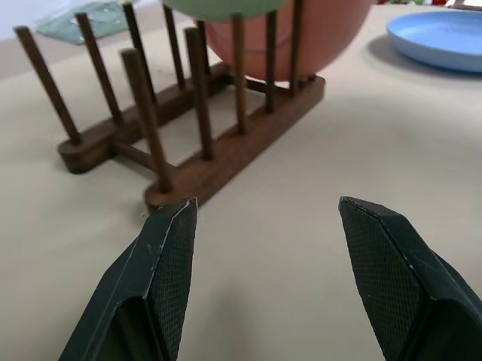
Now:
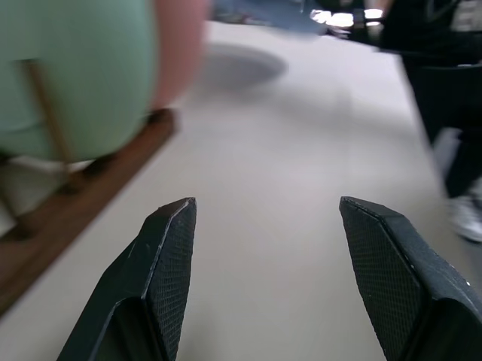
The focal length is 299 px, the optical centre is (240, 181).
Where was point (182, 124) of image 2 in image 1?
[326, 94]
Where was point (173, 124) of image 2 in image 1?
[320, 91]
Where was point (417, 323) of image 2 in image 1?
on the gripper
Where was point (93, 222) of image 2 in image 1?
[251, 163]
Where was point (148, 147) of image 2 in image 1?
[298, 107]
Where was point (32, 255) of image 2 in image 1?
[213, 173]
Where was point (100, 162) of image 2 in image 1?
[260, 114]
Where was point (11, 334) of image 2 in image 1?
hidden
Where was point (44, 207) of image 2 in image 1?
[219, 142]
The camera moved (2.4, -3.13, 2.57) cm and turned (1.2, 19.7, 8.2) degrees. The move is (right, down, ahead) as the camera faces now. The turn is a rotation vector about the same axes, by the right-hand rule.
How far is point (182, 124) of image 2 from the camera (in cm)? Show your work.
Match in image 1: (326, 94)
Lens distortion: small
With the camera's turn undone = (326, 94) rotated by (-1.2, -19.7, -8.2) degrees = (209, 100)
Parallax in x = 209 - 182 = 27 px
Pixels from centre = 209 - 240 = -31 px
Depth = (focal length × move right - pixels from centre × move ahead) / parallax = (299 × 2.4 - (-31) × 2.57) / 27 = (717.6 - (-79.67)) / 27 = 797.27 / 27 = 29.5 cm
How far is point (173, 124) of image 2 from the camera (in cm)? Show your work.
Match in image 1: (320, 91)
Lens distortion: small
With the camera's turn undone = (320, 91) rotated by (-1.2, -19.7, -8.2) degrees = (203, 97)
Parallax in x = 203 - 173 = 30 px
Pixels from centre = 203 - 240 = -37 px
Depth = (focal length × move right - pixels from centre × move ahead) / parallax = (299 × 2.4 - (-37) × 2.57) / 30 = (717.6 - (-95.09)) / 30 = 812.69 / 30 = 27.1 cm
